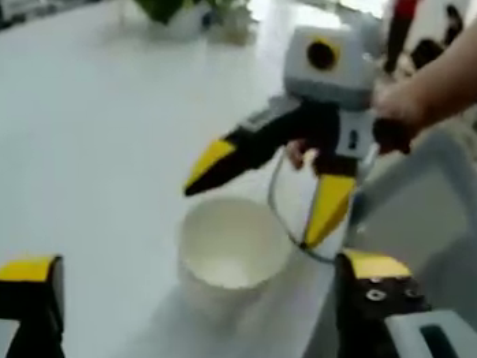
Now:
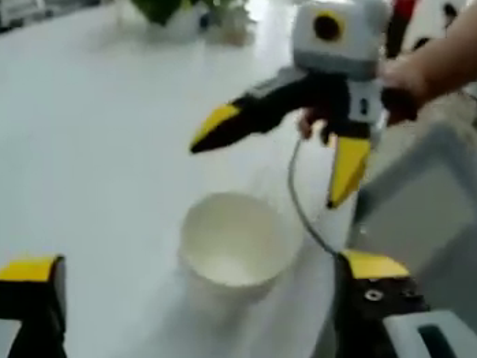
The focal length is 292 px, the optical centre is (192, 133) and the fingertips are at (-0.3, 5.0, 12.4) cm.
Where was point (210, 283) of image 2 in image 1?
[207, 286]
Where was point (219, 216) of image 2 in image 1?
[218, 219]
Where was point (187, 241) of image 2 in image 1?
[186, 243]
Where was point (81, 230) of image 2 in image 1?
[81, 229]
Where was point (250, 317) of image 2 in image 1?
[247, 318]
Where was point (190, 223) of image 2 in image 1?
[189, 226]
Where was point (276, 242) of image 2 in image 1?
[274, 244]
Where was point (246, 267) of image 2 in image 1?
[244, 269]
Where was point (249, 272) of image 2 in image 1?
[246, 274]
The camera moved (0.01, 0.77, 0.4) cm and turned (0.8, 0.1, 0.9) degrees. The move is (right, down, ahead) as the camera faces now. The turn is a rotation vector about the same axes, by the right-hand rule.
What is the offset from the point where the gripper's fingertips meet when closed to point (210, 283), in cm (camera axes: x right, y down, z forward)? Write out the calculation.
Match in image 1: (207, 286)
Lens distortion: too large to triangulate
Depth by eye ~ 15.8 cm
Right of the camera ~ 1.1 cm
Down from the camera ~ 9.0 cm
Offset = (right, down, depth) - fingertips = (1.1, 9.0, 15.8) - (-0.3, 5.0, 12.4) = (1.4, 4.0, 3.4) cm
Between the fingers? no
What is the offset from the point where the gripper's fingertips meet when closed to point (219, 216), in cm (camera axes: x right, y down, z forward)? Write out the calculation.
Match in image 1: (218, 219)
Lens distortion: small
Corrected for the turn = (218, 219) rotated by (-0.8, -0.1, -0.9) degrees = (219, 223)
Parallax in y = 223 - 216 = 7 px, too small to triangulate
Depth by eye ~ 19.8 cm
Right of the camera ~ 1.9 cm
Down from the camera ~ 5.8 cm
Offset = (right, down, depth) - fingertips = (1.9, 5.8, 19.8) - (-0.3, 5.0, 12.4) = (2.2, 0.8, 7.4) cm
Between the fingers? no
